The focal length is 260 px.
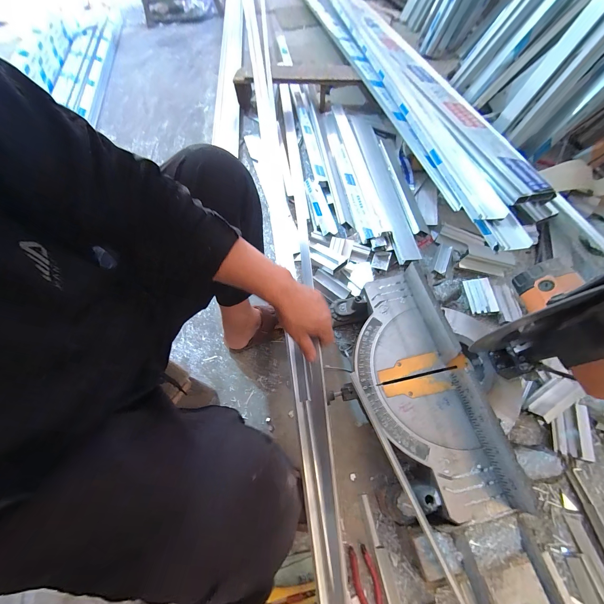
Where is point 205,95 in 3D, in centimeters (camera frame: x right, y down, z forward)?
(-48.9, -105.0, 133.7)

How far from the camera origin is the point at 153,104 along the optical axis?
4.206 feet

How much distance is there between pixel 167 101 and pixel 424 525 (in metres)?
1.822

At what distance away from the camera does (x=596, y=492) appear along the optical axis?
1.828 feet

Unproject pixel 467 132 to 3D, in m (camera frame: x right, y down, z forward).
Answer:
(0.533, -0.543, 0.845)

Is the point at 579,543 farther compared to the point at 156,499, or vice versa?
the point at 579,543

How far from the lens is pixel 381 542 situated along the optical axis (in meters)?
0.532

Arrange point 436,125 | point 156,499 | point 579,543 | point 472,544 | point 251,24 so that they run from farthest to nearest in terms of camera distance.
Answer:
point 251,24
point 436,125
point 579,543
point 472,544
point 156,499

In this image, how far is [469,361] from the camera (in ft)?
1.834

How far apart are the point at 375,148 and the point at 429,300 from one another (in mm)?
844

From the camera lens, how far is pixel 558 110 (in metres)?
0.942

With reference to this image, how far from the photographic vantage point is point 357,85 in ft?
3.711

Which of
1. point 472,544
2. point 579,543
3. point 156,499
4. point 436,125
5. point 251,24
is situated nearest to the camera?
point 156,499

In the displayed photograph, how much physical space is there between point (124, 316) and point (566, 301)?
475 mm

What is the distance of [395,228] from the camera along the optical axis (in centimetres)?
85.4

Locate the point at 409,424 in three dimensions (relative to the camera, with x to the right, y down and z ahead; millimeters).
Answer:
(210, 239, 514)

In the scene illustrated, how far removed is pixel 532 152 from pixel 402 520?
4.384 ft

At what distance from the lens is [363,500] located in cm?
56.8

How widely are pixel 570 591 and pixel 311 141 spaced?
141.1cm

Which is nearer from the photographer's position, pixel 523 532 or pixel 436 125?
pixel 523 532

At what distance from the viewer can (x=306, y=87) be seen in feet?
3.844

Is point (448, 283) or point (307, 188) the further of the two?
point (307, 188)

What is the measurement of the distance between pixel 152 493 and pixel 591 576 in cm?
80.4
